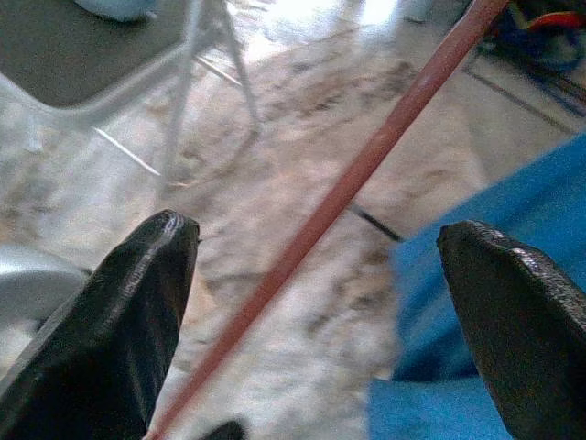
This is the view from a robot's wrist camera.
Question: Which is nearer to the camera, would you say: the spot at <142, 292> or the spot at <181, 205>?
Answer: The spot at <142, 292>

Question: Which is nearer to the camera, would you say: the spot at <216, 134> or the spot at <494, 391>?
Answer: The spot at <494, 391>

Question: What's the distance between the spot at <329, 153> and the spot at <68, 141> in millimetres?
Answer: ~679 millimetres

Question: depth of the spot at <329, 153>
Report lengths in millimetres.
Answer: ~1012 millimetres

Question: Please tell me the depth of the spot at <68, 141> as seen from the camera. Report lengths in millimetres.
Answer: ~966 millimetres

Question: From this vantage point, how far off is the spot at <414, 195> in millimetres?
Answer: ~976 millimetres

